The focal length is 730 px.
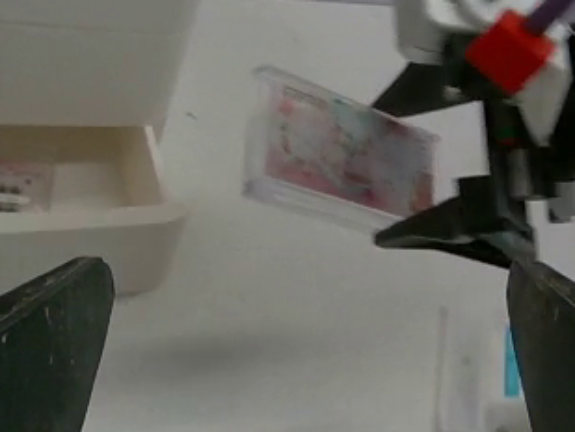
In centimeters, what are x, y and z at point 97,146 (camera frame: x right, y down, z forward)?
(-13.9, -5.2, 54.5)

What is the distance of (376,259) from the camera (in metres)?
0.579

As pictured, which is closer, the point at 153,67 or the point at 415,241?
the point at 415,241

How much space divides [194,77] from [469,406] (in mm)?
359

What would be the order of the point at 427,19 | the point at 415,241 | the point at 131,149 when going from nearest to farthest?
the point at 427,19
the point at 415,241
the point at 131,149

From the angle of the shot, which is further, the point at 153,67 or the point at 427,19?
the point at 153,67

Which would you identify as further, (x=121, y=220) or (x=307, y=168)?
(x=121, y=220)

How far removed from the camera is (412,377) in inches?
20.41

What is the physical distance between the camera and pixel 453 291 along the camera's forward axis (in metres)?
0.583

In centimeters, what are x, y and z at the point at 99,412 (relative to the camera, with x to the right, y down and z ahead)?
(-10.8, 11.4, 43.4)

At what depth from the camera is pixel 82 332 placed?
0.454 feet

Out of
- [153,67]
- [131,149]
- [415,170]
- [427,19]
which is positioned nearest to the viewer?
[427,19]

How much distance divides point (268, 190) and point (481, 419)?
24.8 centimetres

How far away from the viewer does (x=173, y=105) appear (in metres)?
0.618

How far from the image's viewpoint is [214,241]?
54.0 centimetres

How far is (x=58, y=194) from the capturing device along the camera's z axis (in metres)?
0.515

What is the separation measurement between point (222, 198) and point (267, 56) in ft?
0.642

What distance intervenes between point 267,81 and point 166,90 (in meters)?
0.117

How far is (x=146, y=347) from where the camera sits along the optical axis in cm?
47.0

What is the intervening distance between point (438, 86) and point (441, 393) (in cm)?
25.5

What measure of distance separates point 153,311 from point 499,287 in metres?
0.289

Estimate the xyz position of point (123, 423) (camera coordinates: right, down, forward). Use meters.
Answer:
(-0.095, 0.121, 0.434)

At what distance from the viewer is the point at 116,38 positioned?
419 mm
